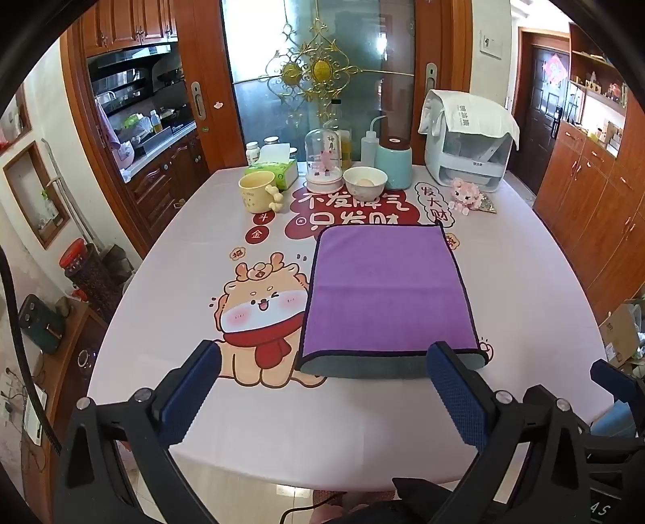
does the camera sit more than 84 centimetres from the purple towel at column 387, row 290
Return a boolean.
False

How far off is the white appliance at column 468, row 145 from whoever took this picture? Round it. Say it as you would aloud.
Fifty-five centimetres

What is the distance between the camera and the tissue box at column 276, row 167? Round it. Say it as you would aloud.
Sixty-four centimetres

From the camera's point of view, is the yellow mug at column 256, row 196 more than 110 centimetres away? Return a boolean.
False

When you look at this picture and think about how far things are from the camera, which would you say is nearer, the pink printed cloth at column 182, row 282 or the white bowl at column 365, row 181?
The pink printed cloth

